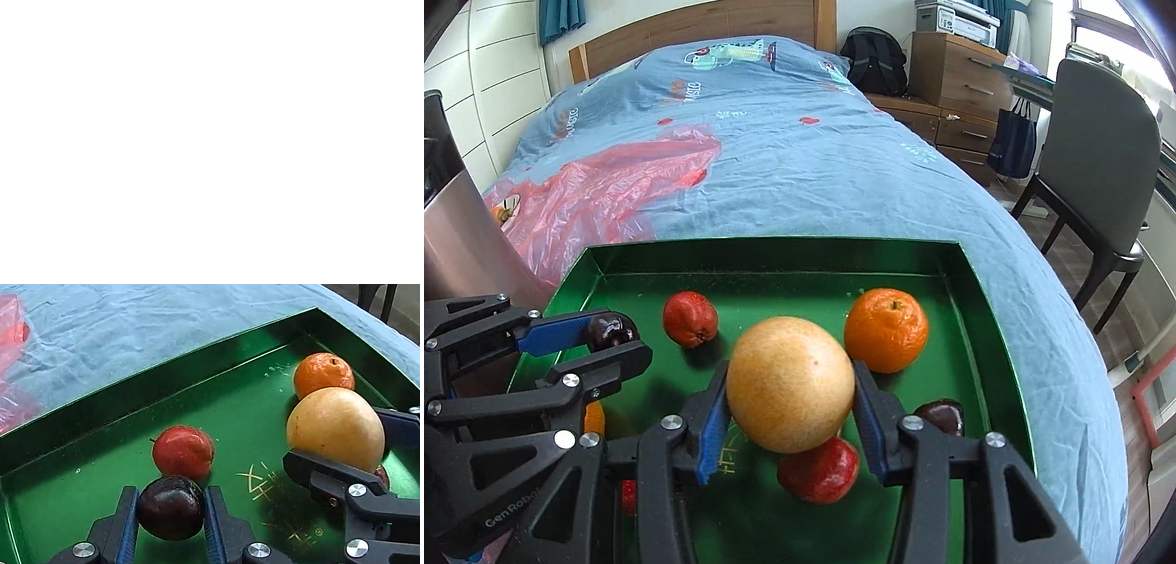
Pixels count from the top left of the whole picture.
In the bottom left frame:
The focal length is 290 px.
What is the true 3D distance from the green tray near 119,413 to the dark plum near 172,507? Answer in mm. Best guess: 106 millimeters.
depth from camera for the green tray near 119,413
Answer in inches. About 7.7 inches from the camera.
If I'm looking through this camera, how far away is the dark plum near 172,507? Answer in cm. Estimated at 10.2 centimeters.
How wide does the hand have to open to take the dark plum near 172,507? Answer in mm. I'd put it at 26 millimeters.
